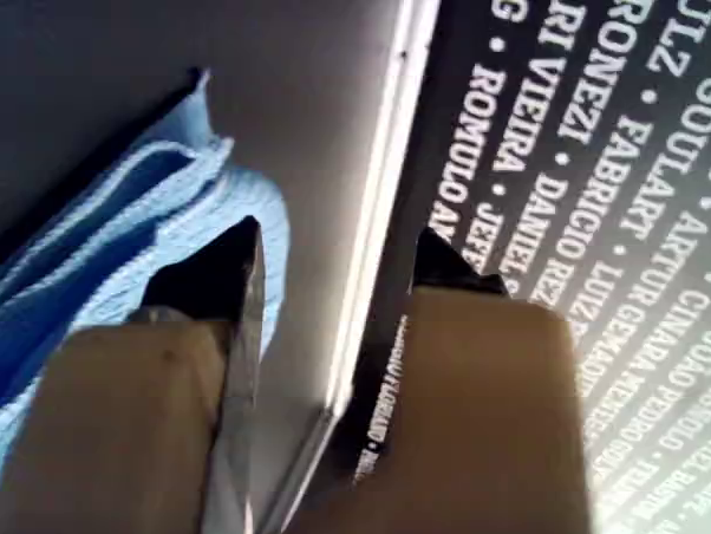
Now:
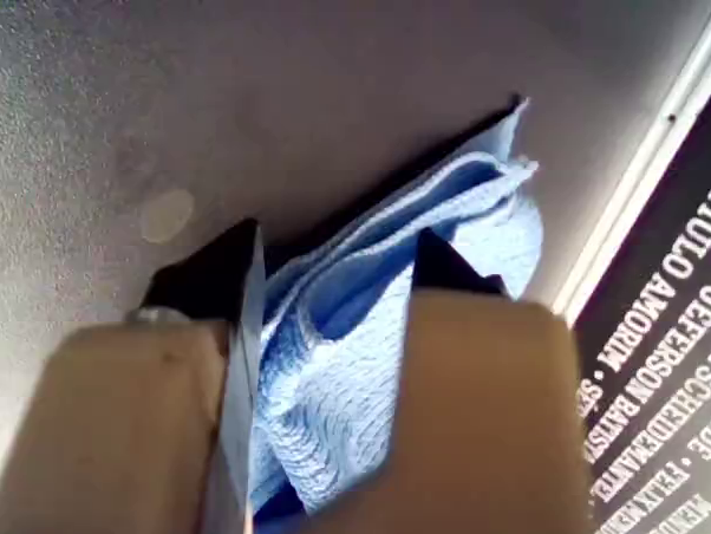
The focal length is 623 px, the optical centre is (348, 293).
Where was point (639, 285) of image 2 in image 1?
[426, 217]
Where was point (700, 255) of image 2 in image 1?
[469, 177]
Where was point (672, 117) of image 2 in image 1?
[404, 54]
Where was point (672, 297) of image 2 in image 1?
[456, 221]
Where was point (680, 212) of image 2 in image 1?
[441, 140]
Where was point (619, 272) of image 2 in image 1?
[405, 209]
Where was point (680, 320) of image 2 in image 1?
[469, 240]
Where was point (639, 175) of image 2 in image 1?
[391, 115]
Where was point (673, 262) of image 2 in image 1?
[449, 189]
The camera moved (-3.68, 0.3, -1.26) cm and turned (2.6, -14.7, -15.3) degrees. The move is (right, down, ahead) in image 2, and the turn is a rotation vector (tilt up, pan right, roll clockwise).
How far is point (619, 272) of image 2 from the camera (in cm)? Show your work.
Match in image 1: (405, 209)
Lens distortion: small
Corrected for the turn = (405, 209) rotated by (-2.6, 14.7, 15.3) degrees = (589, 274)
Parallax in x = 589 − 619 = -30 px
Pixels from centre = 589 − 348 = 241 px
Depth = (focal length × move right − pixels from centre × move ahead) ÷ parallax = (623 × (-3.68) − 241 × (-1.26)) ÷ (-30) = (-2292.64 − (-303.66)) ÷ (-30) = -1988.98 ÷ (-30) = 66.3 cm
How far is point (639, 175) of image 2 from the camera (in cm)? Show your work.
Match in image 1: (391, 115)
Lens distortion: small
Corrected for the turn = (391, 115) rotated by (-2.6, 14.7, 15.3) degrees = (600, 175)
Parallax in x = 600 − 639 = -39 px
Pixels from centre = 600 − 348 = 252 px
Depth = (focal length × move right − pixels from centre × move ahead) ÷ parallax = (623 × (-3.68) − 252 × (-1.26)) ÷ (-39) = (-2292.64 − (-317.52)) ÷ (-39) = -1975.12 ÷ (-39) = 50.6 cm
